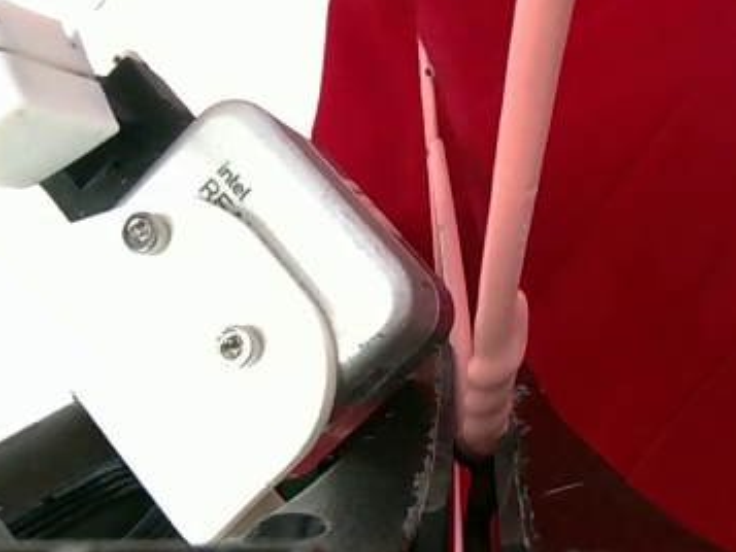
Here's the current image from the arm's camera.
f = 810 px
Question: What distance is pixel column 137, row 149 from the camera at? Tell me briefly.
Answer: Somewhere near 13.5 centimetres.

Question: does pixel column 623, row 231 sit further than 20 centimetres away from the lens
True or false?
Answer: true

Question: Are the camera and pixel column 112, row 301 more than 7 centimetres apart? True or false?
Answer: true

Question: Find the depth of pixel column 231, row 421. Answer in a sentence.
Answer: The depth is 12.6 centimetres.

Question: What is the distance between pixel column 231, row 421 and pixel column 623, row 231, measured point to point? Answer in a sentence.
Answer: I get 18.1 centimetres.

